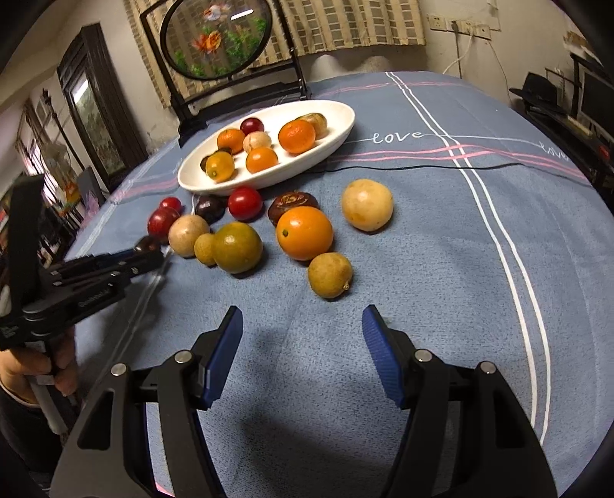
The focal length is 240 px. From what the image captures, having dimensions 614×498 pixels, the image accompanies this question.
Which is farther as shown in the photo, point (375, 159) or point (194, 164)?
point (194, 164)

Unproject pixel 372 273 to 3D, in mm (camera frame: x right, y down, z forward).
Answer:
(44, 15, 147)

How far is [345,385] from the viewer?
10.6 centimetres

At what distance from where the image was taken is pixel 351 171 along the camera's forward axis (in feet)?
0.739

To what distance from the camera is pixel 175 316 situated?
0.167m

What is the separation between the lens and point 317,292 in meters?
0.138

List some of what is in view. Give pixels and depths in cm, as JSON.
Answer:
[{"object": "dark fruit", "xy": [146, 242], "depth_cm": 19.4}, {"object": "small longan", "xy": [330, 274], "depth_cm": 13.4}, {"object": "pale fruit", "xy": [367, 205], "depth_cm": 15.5}, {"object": "green-yellow citrus", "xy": [236, 248], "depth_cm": 15.7}, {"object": "blue cloth", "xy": [423, 307], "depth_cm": 12.2}]

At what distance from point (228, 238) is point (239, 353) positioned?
78mm

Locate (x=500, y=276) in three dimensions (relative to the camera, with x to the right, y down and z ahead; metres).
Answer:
(0.130, 0.017, 0.115)

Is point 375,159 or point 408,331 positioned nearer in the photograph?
point 408,331

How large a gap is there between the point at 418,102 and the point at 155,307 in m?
0.468

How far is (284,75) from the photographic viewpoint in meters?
0.939

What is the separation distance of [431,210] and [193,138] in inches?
22.68

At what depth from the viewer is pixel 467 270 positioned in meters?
0.126

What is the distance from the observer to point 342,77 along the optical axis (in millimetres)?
545

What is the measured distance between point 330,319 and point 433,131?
26.0 centimetres

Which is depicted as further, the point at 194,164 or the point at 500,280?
the point at 194,164

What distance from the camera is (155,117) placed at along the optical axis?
1.177m
